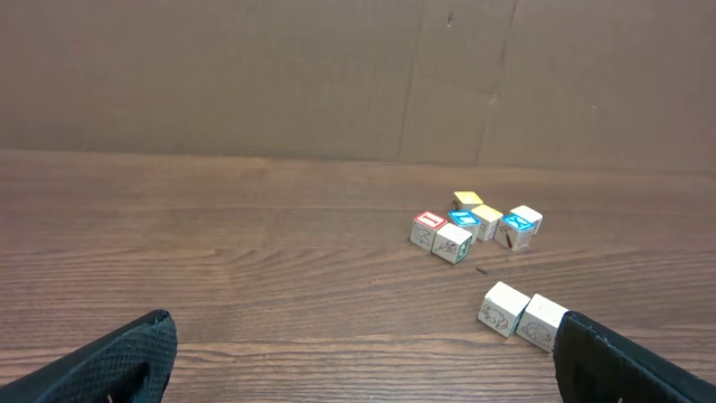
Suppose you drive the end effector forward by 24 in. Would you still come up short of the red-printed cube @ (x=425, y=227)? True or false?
False
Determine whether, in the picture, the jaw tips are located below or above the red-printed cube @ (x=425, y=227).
Below
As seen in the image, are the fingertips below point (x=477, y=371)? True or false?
False
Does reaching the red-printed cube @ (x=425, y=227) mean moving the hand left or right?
Right
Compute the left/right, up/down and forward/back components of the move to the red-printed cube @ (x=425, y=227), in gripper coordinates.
3.0 in to the right, then 5.3 in down, then 11.2 in forward
